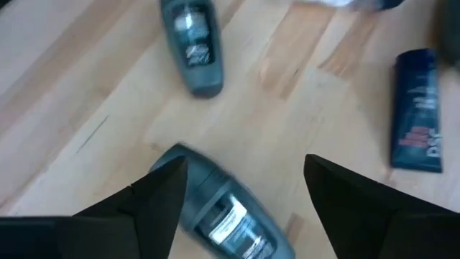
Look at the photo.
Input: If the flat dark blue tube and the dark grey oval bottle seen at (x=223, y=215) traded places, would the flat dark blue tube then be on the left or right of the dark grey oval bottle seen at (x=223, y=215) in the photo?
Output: left
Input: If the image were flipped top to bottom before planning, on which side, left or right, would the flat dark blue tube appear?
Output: right
